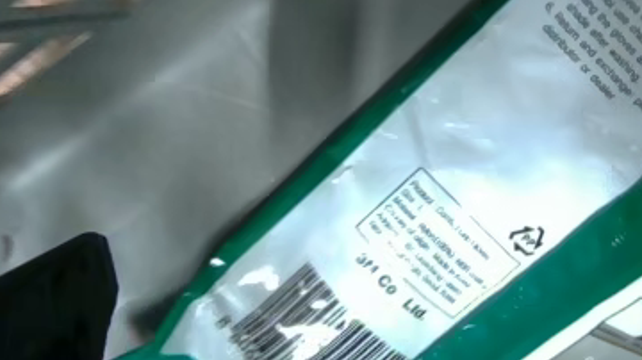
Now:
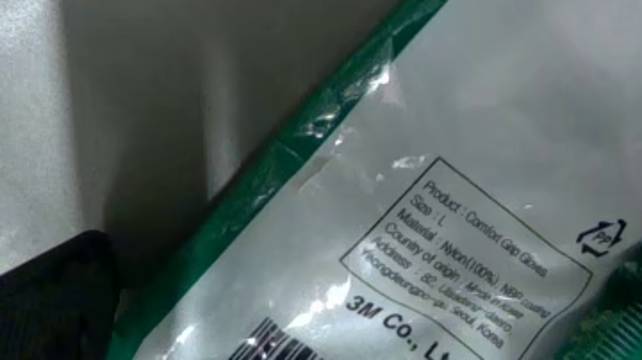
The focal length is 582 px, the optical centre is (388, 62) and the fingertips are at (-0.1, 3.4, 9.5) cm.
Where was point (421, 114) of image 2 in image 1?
[410, 142]
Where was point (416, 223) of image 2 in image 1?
[404, 207]
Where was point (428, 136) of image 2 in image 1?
[415, 155]
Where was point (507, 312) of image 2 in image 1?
[460, 282]
